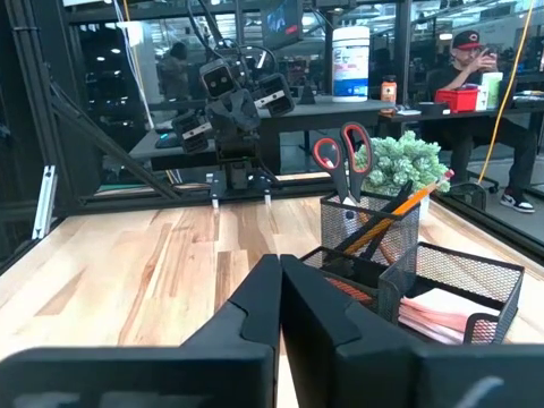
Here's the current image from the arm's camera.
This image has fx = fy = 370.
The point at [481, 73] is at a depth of 2.7 m.
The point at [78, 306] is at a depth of 0.4 m.
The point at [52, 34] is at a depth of 2.8 m.
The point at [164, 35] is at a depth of 3.5 m.
